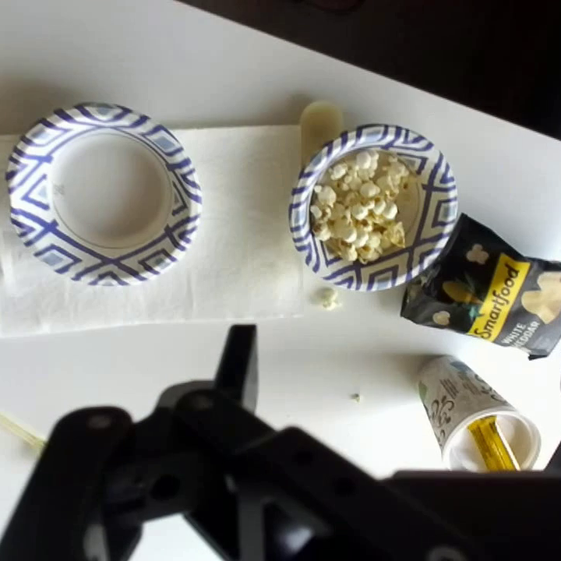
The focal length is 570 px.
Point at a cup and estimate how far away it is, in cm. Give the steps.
Location: (458, 396)
Endpoints: (442, 457), (497, 393)
Size in pixels = √((497 − 442)² + (457 − 393)²) = 84 px
Real size ≈ 7.5 cm
Depth = focal length × real size / size in pixels = 570 × 7.5 / 84 = 50.9 cm
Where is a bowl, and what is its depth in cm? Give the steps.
Location: (101, 176)
Endpoints: (10, 206), (197, 182)
Size in pixels = √((197 − 10)² + (206 − 182)²) = 189 px
Real size ≈ 14.5 cm
Depth = focal length × real size / size in pixels = 570 × 14.5 / 189 = 43.7 cm
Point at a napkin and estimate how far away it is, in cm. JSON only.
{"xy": [233, 281], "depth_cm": 53.1}
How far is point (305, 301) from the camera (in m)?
0.554
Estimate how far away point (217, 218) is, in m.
0.509
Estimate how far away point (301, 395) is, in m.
0.597
